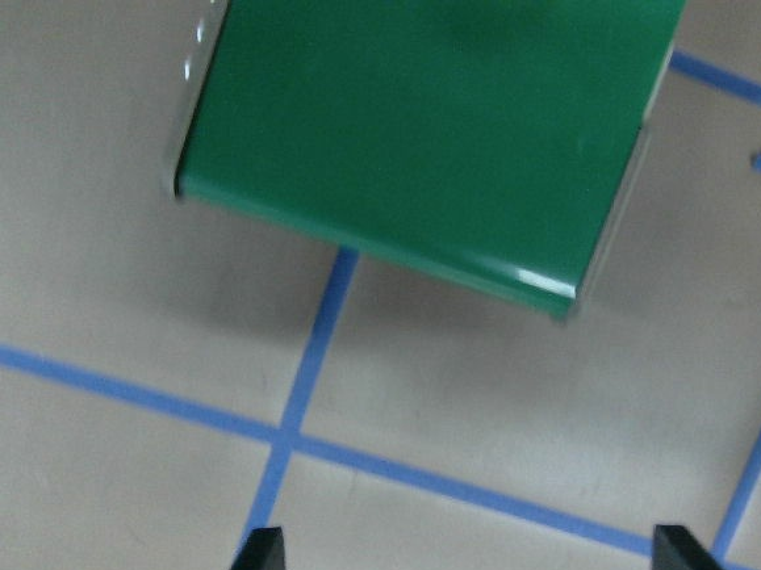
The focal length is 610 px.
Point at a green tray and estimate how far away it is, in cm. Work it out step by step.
Location: (451, 138)
Edges: (221, 30), (627, 160)
Size in pixels = sqrt((627 - 221)^2 + (160 - 30)^2) = 426 px
Physical size ≈ 14.6 cm
Distance from the camera = focal length * physical size / size in pixels = 610 * 14.6 / 426 = 20.9 cm
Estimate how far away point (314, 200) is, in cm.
21.0
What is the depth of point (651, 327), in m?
0.306
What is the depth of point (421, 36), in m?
0.208
